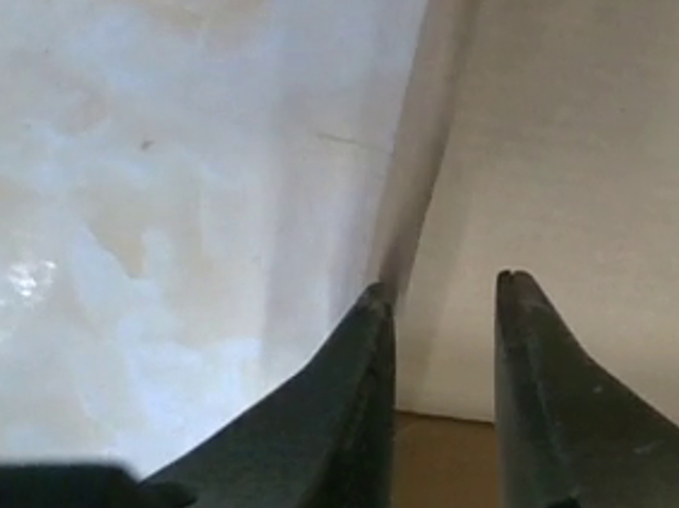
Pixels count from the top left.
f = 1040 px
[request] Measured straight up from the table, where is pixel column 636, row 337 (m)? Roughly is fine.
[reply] 0.00
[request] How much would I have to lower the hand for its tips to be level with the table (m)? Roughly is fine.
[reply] 0.03
